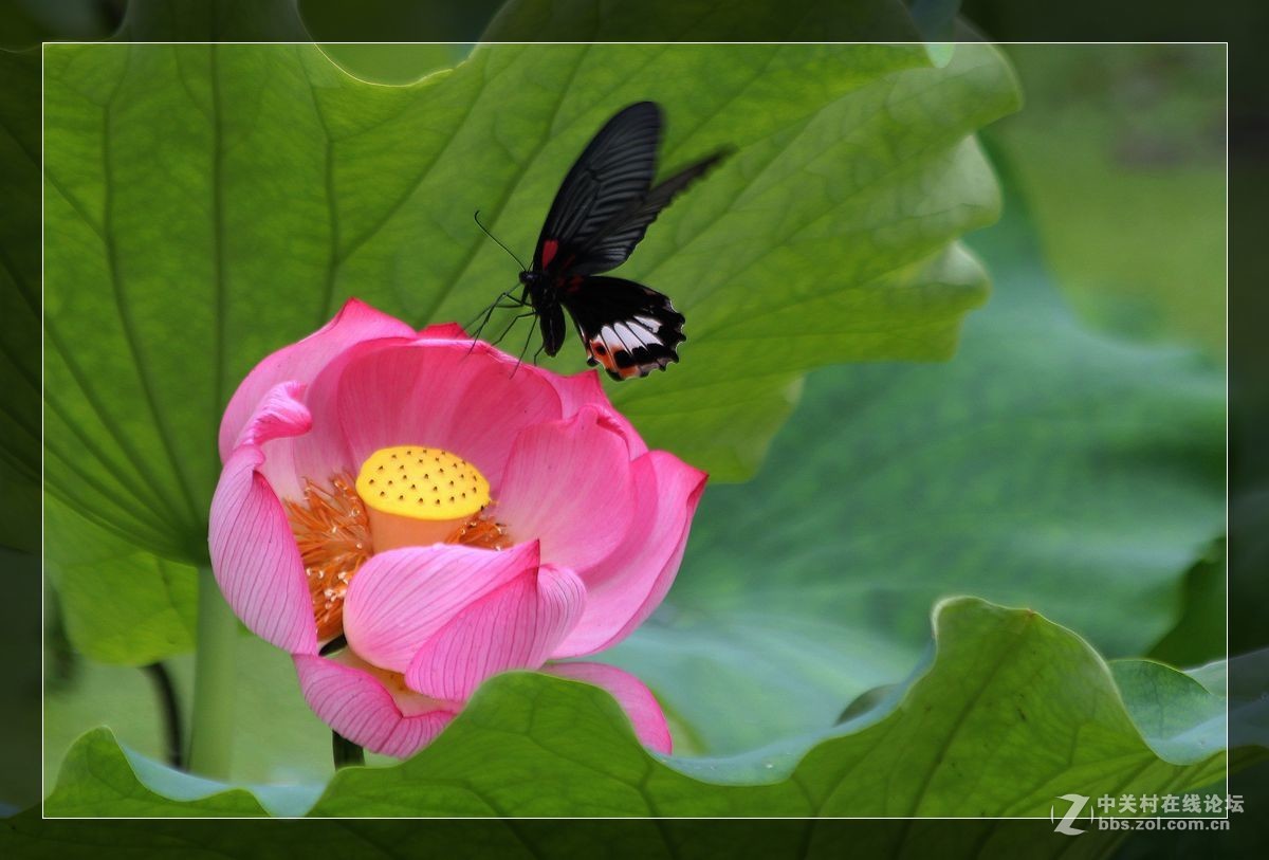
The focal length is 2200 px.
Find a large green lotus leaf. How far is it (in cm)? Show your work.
Position in the image: (880, 758)
Opposite edges: (53, 794), (1208, 714)
Size in pixels = √((1208 - 53)² + (794 - 714)²) = 1158 px
Actual size ≈ 29.7 cm
Distance = focal length × actual size / size in pixels = 2200 × 29.7 / 1158 = 56.4 cm
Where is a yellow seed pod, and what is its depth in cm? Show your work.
Position in the image: (421, 483)
Opposite edges: (356, 476), (488, 492)
Size in pixels = √((488 - 356)² + (492 - 476)²) = 133 px
Actual size ≈ 3.8 cm
Distance = focal length × actual size / size in pixels = 2200 × 3.8 / 133 = 62.9 cm
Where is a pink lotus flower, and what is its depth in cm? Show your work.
Position in the image: (438, 524)
Opposite edges: (224, 471), (670, 581)
Size in pixels = √((670 - 224)² + (581 - 471)²) = 459 px
Actual size ≈ 13.2 cm
Distance = focal length × actual size / size in pixels = 2200 × 13.2 / 459 = 63.3 cm
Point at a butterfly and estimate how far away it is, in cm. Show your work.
Position in the image: (607, 243)
Opposite edges: (591, 365), (627, 107)
Size in pixels = √((627 - 591)² + (365 - 107)²) = 260 px
Actual size ≈ 8.5 cm
Distance = focal length × actual size / size in pixels = 2200 × 8.5 / 260 = 71.9 cm
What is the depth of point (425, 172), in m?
0.695
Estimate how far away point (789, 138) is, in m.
0.738
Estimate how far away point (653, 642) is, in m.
0.844
